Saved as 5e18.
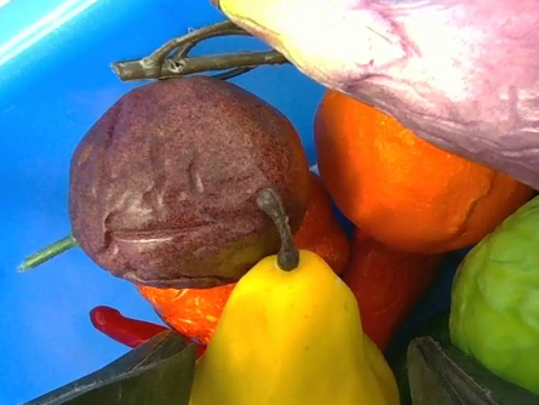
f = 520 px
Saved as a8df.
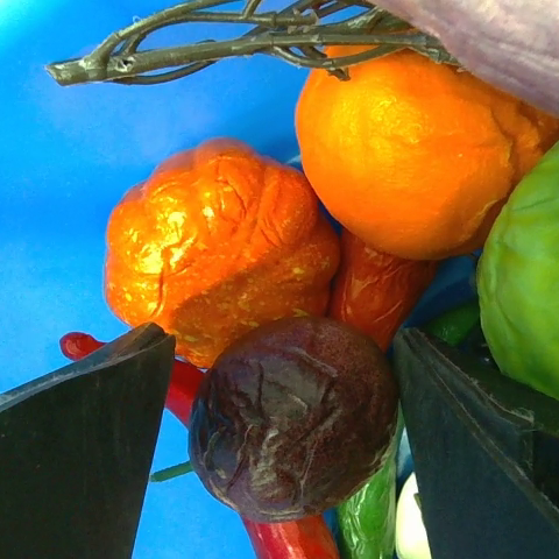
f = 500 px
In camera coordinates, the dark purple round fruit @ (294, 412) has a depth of 124 mm.
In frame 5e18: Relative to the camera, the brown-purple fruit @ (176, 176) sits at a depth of 112 mm.
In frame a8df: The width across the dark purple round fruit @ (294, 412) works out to 57 mm.
